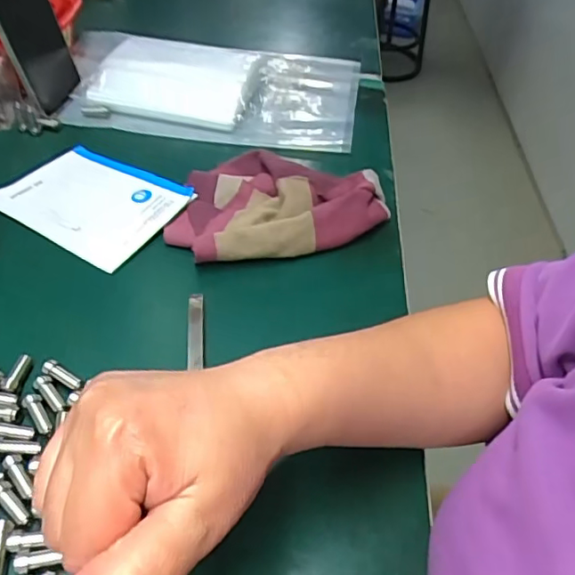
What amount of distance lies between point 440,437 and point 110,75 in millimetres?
478

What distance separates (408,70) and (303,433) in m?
2.56

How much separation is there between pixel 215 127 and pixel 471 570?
0.45 m

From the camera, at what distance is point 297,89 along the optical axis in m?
0.63

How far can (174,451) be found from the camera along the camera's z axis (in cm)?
19.5

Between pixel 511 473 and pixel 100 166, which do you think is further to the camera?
pixel 100 166

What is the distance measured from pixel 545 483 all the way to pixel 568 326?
0.275 ft

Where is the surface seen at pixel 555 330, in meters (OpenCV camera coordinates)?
(0.131, 0.021, 0.277)

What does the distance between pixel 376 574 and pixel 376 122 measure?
446 mm

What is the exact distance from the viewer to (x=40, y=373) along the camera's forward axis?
0.34 metres

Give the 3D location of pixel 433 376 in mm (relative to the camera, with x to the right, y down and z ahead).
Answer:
(74, 45, 287)

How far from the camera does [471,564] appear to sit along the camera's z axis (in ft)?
0.78

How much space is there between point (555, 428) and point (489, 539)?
0.05m

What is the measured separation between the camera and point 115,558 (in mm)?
176

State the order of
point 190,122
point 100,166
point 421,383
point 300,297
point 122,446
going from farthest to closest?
point 190,122 > point 100,166 > point 300,297 > point 421,383 > point 122,446

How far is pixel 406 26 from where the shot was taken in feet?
8.25

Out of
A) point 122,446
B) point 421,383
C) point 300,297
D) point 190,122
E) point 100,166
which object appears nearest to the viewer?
point 122,446

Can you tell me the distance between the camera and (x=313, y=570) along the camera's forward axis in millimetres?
283

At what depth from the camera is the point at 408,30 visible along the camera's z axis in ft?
8.28

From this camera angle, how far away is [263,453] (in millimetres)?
221

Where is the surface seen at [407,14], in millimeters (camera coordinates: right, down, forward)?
(521, -1187, 2469)

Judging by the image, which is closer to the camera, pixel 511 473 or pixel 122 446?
pixel 122 446

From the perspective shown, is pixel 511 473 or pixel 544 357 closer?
pixel 511 473
